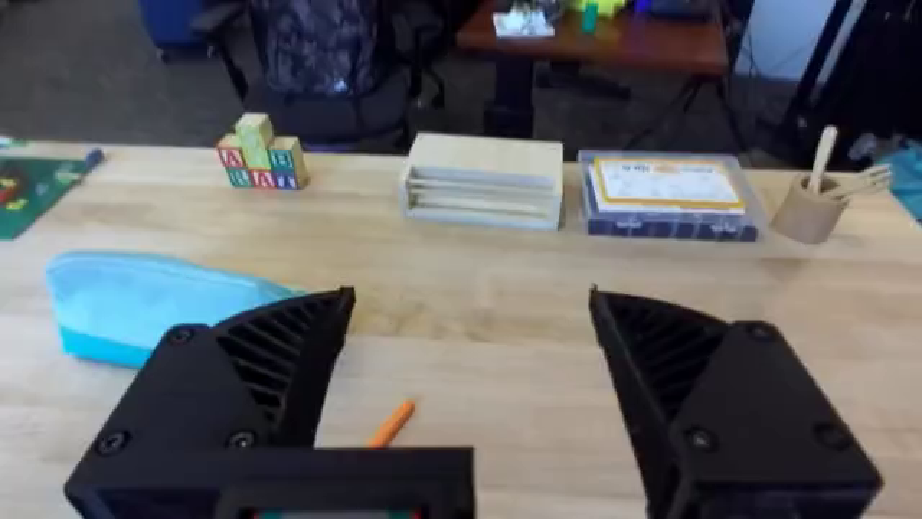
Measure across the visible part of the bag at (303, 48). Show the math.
True size: about 36.3 cm
Edges: (264, 48), (375, 48)
Apparent size = 375 - 264 = 111 px
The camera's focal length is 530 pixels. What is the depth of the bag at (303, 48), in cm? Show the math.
Depth = focal length * true size / apparent size = 530 * 36.3 / 111 = 173.3 cm
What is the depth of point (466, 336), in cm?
49.1
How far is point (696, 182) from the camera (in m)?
0.611
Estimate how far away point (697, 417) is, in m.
0.112
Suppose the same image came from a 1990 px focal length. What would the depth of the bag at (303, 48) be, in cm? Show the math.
Depth = focal length * true size / apparent size = 1990 * 36.3 / 111 = 650.8 cm
